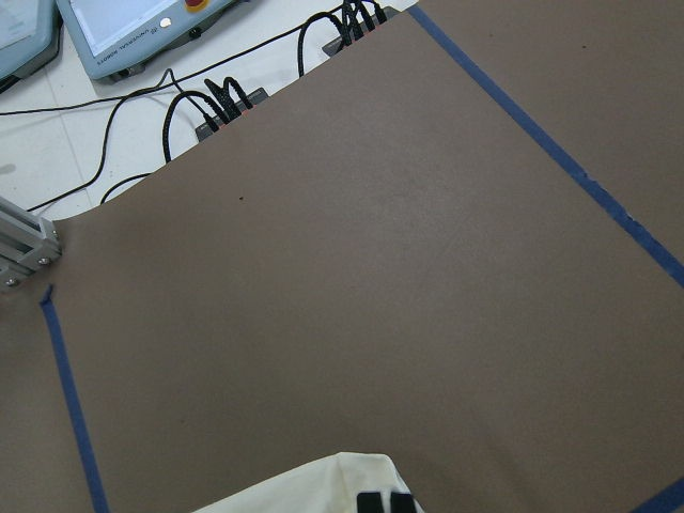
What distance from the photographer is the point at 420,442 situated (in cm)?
30.0

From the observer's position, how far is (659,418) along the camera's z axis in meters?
0.275

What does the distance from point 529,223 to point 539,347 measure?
8.5cm

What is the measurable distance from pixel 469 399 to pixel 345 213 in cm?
16.0

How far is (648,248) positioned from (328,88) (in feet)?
0.907

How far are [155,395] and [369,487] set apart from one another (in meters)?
0.170

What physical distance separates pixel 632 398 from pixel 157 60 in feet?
2.158

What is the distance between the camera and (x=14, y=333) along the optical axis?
411 millimetres

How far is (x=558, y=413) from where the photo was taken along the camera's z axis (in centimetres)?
28.8

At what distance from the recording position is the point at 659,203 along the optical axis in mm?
321

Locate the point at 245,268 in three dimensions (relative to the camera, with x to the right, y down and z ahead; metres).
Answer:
(-0.075, 0.011, 0.380)

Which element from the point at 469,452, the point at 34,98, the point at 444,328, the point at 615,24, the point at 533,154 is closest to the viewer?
the point at 469,452

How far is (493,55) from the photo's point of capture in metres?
0.401

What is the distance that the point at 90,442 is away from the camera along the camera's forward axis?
355 mm

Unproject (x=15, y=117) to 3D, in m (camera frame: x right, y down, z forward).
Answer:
(-0.464, -0.195, 0.696)

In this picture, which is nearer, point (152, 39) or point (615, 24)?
point (615, 24)

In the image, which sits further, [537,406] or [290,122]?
[290,122]

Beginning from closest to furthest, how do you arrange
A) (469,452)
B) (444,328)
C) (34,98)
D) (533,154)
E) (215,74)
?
(469,452) < (444,328) < (533,154) < (215,74) < (34,98)

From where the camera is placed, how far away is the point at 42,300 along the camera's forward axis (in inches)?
16.26

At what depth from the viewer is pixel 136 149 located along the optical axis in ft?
2.008

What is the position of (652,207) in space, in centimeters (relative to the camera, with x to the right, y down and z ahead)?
(20.1, -3.1, 32.1)

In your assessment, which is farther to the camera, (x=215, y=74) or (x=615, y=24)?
(x=215, y=74)

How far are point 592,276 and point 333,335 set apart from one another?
172mm
